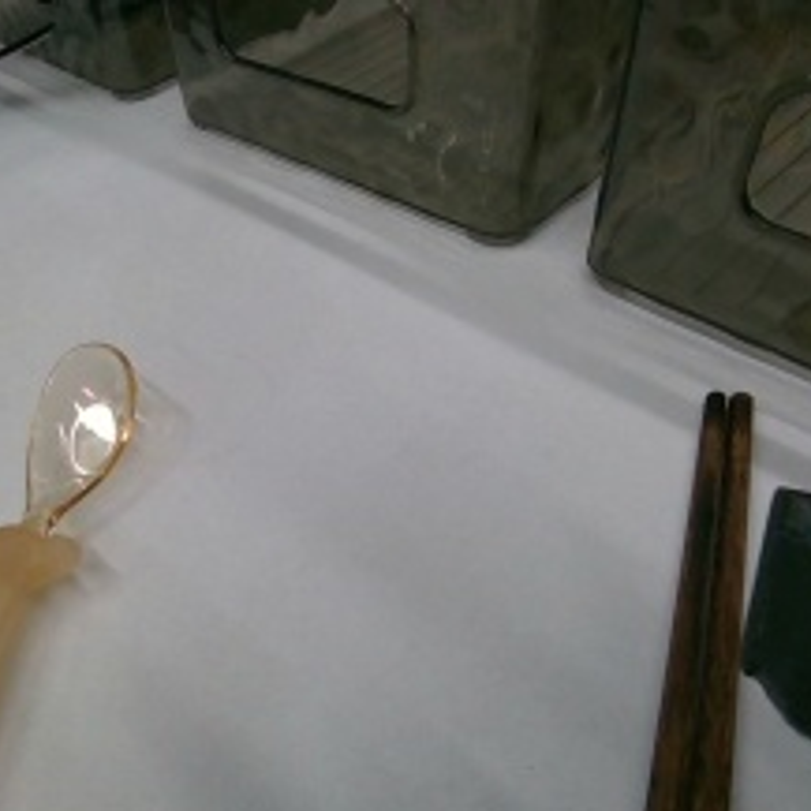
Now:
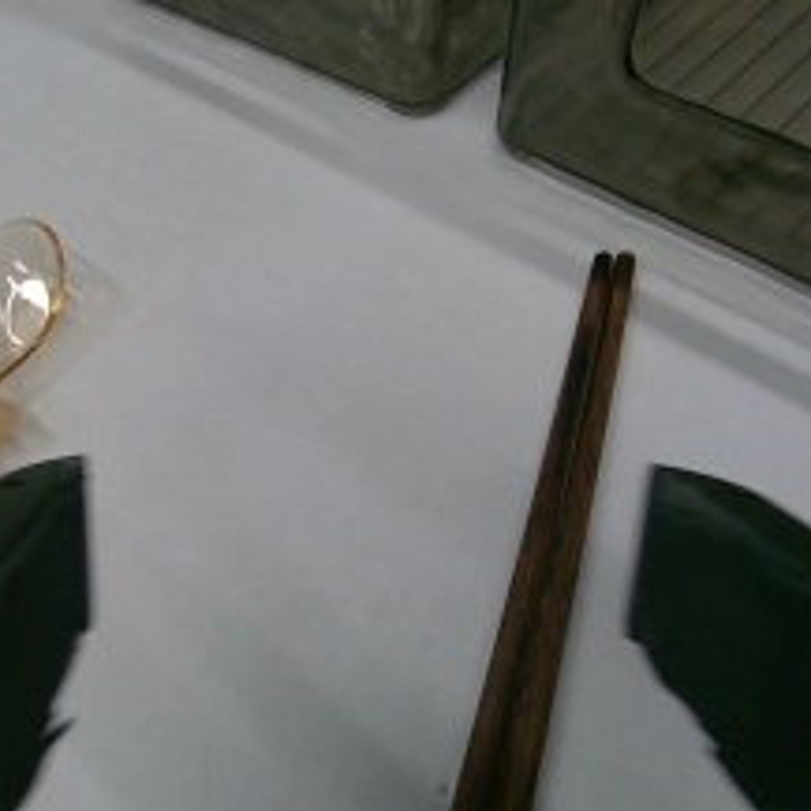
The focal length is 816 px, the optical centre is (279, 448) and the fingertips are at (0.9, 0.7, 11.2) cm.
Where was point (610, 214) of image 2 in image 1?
[718, 351]
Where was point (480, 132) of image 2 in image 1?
[568, 263]
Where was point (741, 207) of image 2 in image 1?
out of view
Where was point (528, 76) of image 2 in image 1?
[622, 208]
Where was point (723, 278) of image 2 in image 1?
out of view
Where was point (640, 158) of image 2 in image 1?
[747, 292]
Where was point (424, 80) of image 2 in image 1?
[506, 211]
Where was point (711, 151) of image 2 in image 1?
out of view
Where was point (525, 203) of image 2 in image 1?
[622, 337]
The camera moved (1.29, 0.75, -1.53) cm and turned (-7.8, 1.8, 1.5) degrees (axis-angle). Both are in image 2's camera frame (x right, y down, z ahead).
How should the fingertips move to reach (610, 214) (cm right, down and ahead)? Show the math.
In image 1: (718, 351)
Lens distortion: small
Corrected for the turn = (718, 351) rotated by (7.8, -1.8, -1.5) degrees = (692, 227)
Parallax in x = 692 - 610 = 82 px
Pixels from centre = 692 - 279 = 413 px
Depth = (focal length * move right - pixels from centre * move ahead) / parallax = (816 * 1.29 - 413 * (-1.53)) / 82 = (1052.64 - (-631.89)) / 82 = 1684.53 / 82 = 20.5 cm
Right of the camera = (x - centre x) * depth / focal length = (610 - 279) * 20.5 / 816 = 8.3 cm
Down from the camera = (y - centre y) * depth / focal length = (214 - 448) * 20.5 / 816 = -5.9 cm
From the fingertips = (right, down, depth) - fingertips = (8.3, -5.9, 20.5) - (0.9, 0.7, 11.2) = (7.4, -6.6, 9.3) cm
Between the fingers? no
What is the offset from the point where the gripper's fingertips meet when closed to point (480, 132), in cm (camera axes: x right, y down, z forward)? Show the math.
In image 1: (568, 263)
Lens distortion: small
Corrected for the turn = (568, 263) rotated by (7.8, -1.8, -1.5) degrees = (544, 137)
Parallax in x = 544 - 480 = 64 px
Pixels from centre = 544 - 279 = 265 px
Depth = (focal length * move right - pixels from centre * move ahead) / parallax = (816 * 1.29 - 265 * (-1.53)) / 64 = (1052.64 - (-405.45)) / 64 = 1458.09 / 64 = 22.8 cm
Right of the camera = (x - centre x) * depth / focal length = (480 - 279) * 22.8 / 816 = 5.6 cm
Down from the camera = (y - centre y) * depth / focal length = (132 - 448) * 22.8 / 816 = -8.8 cm
From the fingertips = (right, down, depth) - fingertips = (5.6, -8.8, 22.8) - (0.9, 0.7, 11.2) = (4.7, -9.5, 11.6) cm
Between the fingers? no
